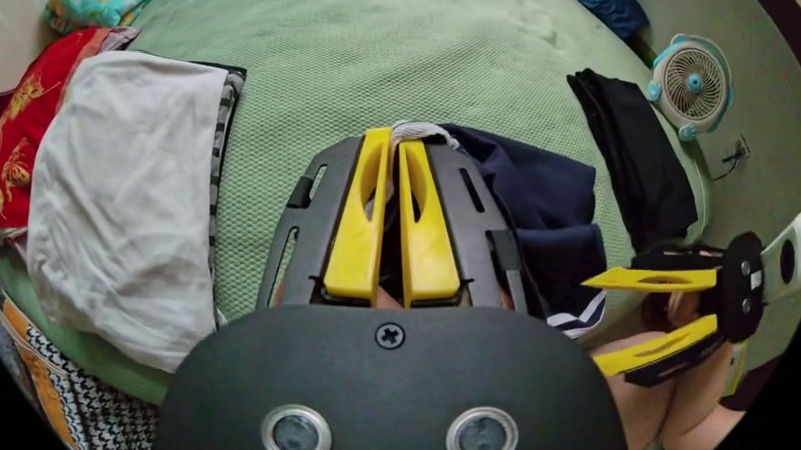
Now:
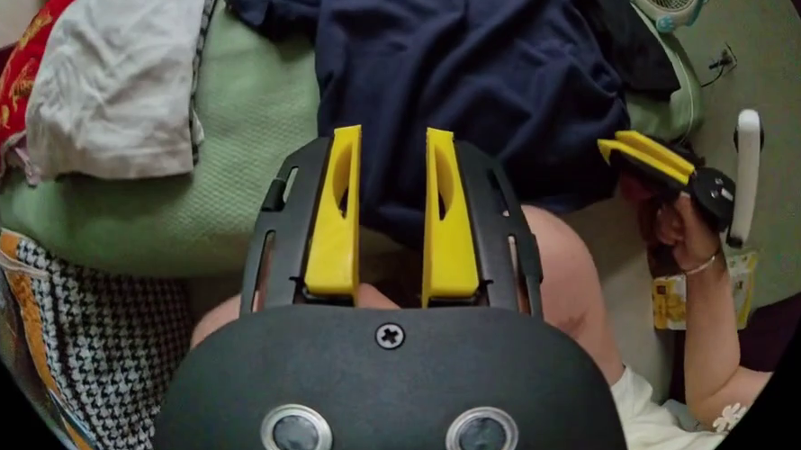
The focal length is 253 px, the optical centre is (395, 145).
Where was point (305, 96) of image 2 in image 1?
hidden
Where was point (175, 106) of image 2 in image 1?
[199, 316]
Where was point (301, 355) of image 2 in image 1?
on the gripper
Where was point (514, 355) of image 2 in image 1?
on the gripper
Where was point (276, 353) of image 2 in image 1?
on the gripper
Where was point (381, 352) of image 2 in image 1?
on the gripper
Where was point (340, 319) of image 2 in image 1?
on the gripper
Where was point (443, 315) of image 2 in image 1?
on the gripper
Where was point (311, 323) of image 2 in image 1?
on the gripper
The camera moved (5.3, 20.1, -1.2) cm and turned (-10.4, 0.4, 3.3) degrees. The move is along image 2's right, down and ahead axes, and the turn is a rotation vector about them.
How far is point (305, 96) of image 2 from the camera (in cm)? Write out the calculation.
In image 1: hidden, so can't triangulate
Depth by eye ≈ 28.5 cm
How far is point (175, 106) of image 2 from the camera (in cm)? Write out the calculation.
In image 1: (199, 316)
Lens distortion: too large to triangulate
Depth by eye ≈ 22.2 cm
